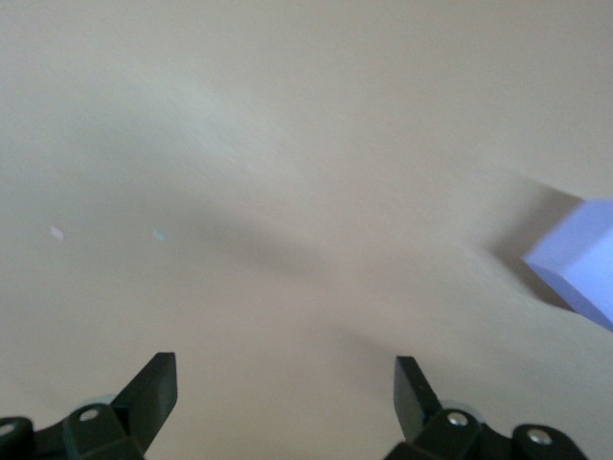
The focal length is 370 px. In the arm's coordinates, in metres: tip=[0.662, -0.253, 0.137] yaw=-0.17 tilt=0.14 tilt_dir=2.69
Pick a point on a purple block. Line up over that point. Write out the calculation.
Purple block: pixel (571, 259)
Spot straight below the gripper: (320, 301)
Gap right in the image ≈ 0.161 m
Gap up in the image ≈ 0.040 m
Image right, in the arm's axes = (cos(yaw), sin(yaw)) = (cos(-0.17), sin(-0.17)) = (0.986, -0.169)
Image up, in the arm's axes = (-sin(yaw), cos(yaw)) = (0.169, 0.986)
Move = gap right × image right + gap up × image up = 0.161 × (0.986, -0.169) + 0.040 × (0.169, 0.986) = (0.166, 0.012) m
Goal = tip + move = (0.662, -0.253) + (0.166, 0.012) = (0.828, -0.241) m
Distance to move = √(0.166² + 0.012²) = 0.166 m
Lined up already (within 0.02 m)? 0.166 ≥ 0.02, so no
